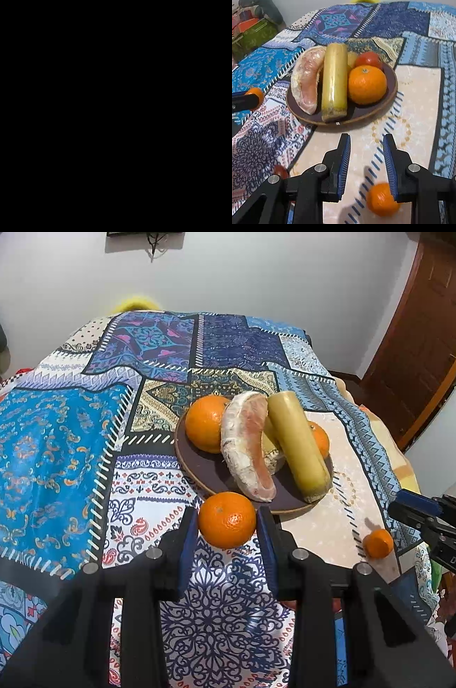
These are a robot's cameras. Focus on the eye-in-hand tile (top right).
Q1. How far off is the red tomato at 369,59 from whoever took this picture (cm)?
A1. about 24.9cm

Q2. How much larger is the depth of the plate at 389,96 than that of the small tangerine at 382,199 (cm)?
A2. about 9.0cm

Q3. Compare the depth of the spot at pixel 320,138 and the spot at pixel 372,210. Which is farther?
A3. the spot at pixel 320,138

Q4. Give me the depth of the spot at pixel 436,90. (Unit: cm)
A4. about 21.5cm

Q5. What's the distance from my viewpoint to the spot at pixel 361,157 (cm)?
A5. about 18.8cm

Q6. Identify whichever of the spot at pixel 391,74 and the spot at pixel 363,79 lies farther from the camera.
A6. the spot at pixel 391,74

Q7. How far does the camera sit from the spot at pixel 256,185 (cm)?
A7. about 18.5cm

